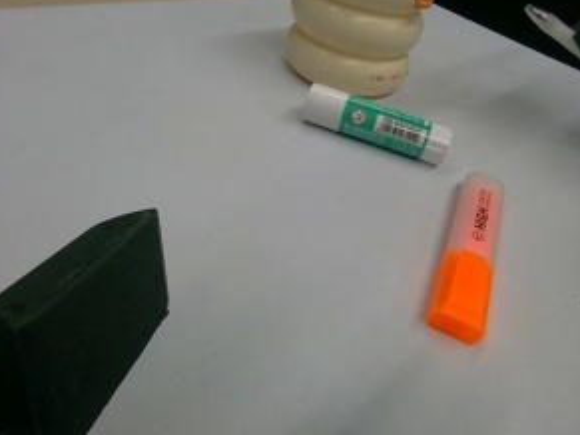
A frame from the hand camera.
Because of the highlighter at pixel (459, 312), which side of the frame is the risky lane, left or right?
A: right
B: left
A
A shout from the camera bounces off each object. Which of the highlighter at pixel (459, 312) or the glue stick at pixel (335, 110) sends its echo back slower?
A: the glue stick
B: the highlighter
A
If I poke the highlighter at pixel (459, 312) on its right side, will it slide toward the centre of the photo?
A: no
B: yes
B
Which fits the blank to make this true, farther from or closer to: 'the glue stick at pixel (335, 110) is ___ the camera than the highlighter at pixel (459, 312)'?
A: farther from
B: closer to
A
